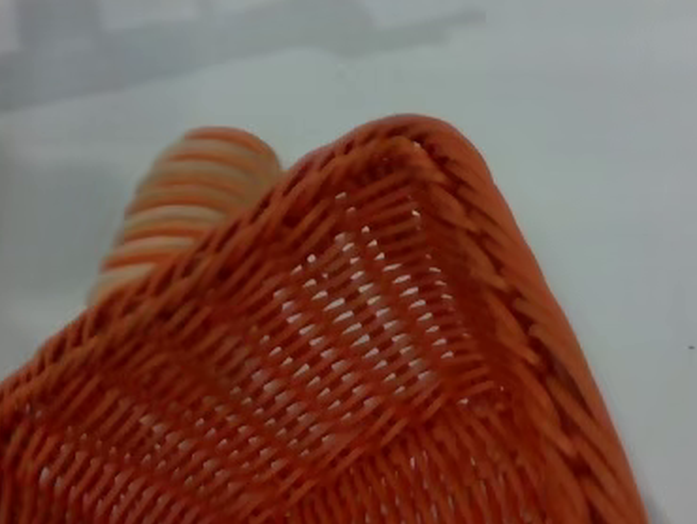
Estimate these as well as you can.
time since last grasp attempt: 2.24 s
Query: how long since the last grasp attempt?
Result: 2.24 s
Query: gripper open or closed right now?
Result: Can't tell, no gripper fingers are clearly visible in the frame.
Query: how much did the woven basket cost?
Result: Can't tell from the photo
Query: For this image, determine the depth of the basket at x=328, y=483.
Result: 42.5 cm
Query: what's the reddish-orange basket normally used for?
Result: Holding or carrying items
